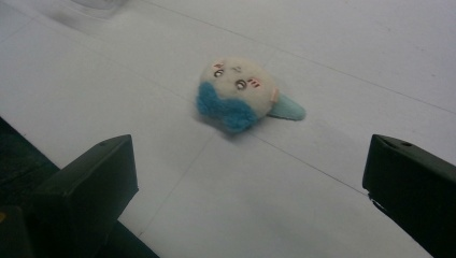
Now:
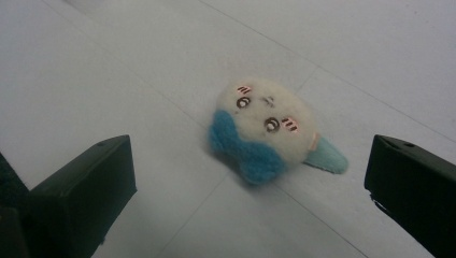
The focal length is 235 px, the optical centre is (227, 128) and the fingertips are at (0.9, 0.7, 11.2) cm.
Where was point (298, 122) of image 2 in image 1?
[259, 80]
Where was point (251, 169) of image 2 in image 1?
[229, 119]
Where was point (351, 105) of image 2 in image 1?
[304, 72]
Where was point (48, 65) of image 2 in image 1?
[63, 75]
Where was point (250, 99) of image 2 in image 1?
[223, 70]
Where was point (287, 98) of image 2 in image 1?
[250, 65]
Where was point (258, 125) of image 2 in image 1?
[230, 85]
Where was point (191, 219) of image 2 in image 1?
[187, 174]
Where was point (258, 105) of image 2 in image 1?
[229, 73]
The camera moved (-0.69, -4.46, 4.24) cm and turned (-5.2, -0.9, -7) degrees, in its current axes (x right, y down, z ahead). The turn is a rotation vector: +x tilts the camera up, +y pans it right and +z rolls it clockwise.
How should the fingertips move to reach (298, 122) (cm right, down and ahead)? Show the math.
Same point in image 1: (259, 80)
Lens distortion: small
Without the rotation = (259, 80) rotated by (5.2, 0.9, 7) degrees = (271, 62)
Disparity in y = 62 - 122 = -60 px
Pixels from centre = 62 - 128 = -66 px
Depth = (focal length * move down - pixels from centre * move ahead) / disparity = (235 * (-4.46) - (-66) * 4.24) / (-60) = (-1048.1 - (-279.84)) / (-60) = -768.26 / (-60) = 12.8 cm
Right of the camera = (x - centre x) * depth / focal length = (298 - 227) * 12.8 / 235 = 3.9 cm
Down from the camera = (y - centre y) * depth / focal length = (122 - 128) * 12.8 / 235 = -0.3 cm
From the fingertips = (right, down, depth) - fingertips = (3.9, -0.3, 12.8) - (0.9, 0.7, 11.2) = (3.0, -1.0, 1.6) cm
Would closing now pinch that exact spot? no
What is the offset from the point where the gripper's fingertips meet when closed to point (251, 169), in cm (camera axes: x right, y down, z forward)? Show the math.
Same point in image 1: (229, 119)
Lens distortion: small
Without the rotation = (229, 119) rotated by (5.2, 0.9, 7) degrees = (235, 98)
Disparity in y = 98 - 169 = -71 px
Pixels from centre = 98 - 128 = -30 px
Depth = (focal length * move down - pixels from centre * move ahead) / disparity = (235 * (-4.46) - (-30) * 4.24) / (-71) = (-1048.1 - (-127.2)) / (-71) = -920.9 / (-71) = 13.0 cm
Right of the camera = (x - centre x) * depth / focal length = (251 - 227) * 13.0 / 235 = 1.3 cm
Down from the camera = (y - centre y) * depth / focal length = (169 - 128) * 13.0 / 235 = 2.3 cm
From the fingertips = (right, down, depth) - fingertips = (1.3, 2.3, 13.0) - (0.9, 0.7, 11.2) = (0.4, 1.6, 1.8) cm
Would closing now pinch that exact spot? no
